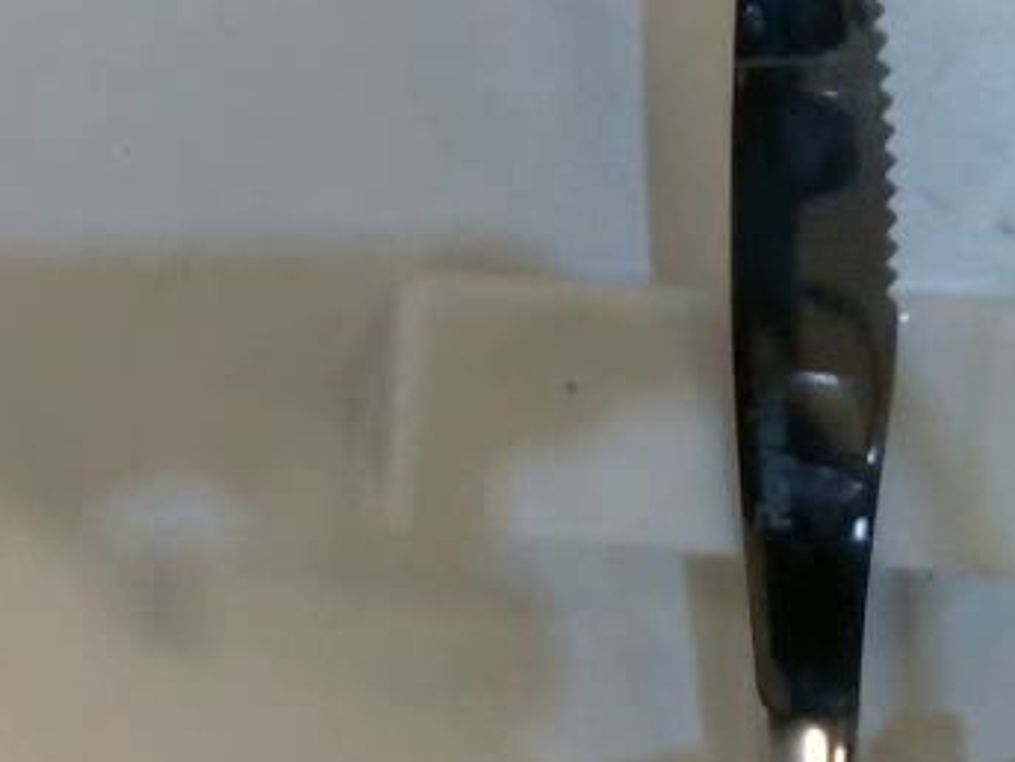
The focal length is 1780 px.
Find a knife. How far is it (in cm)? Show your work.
Pixel: (812, 222)
Edge pixels: (739, 462), (880, 462)
Apparent size = 880 - 739 = 141 px
Actual size ≈ 1.5 cm
Depth = focal length · actual size / apparent size = 1780 · 1.5 / 141 = 18.9 cm
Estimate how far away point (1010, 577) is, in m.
0.219
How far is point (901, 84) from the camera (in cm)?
21.2
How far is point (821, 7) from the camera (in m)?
0.204
